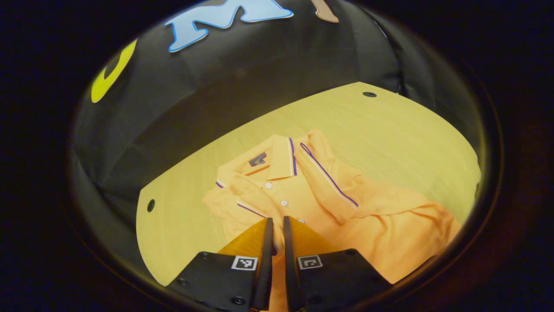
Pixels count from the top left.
I want the one farther from the camera, pixel x=375, y=144 or pixel x=321, y=118.
Answer:
pixel x=321, y=118
Please tell me the depth of the worktop at x=389, y=130 as seen from the camera. (in cm)
Answer:
approx. 25.0 cm
If you stretched a string from pixel x=323, y=161 straight to the worktop at x=389, y=130, how long would it be? (in cm)
Answer:
approx. 22.4 cm
What's the camera's distance to pixel x=324, y=139? (in cm)
Answer:
approx. 23.3 cm
How far from the camera would you say pixel x=323, y=161 is? (in cm)
Answer:
approx. 20.9 cm
How much farther into the scene does pixel x=225, y=142 lie than pixel x=235, y=224? (in cm)
Answer:
approx. 21.9 cm
From where this photo was taken, how far away is pixel x=258, y=261? (in cm)
Answer:
approx. 6.3 cm
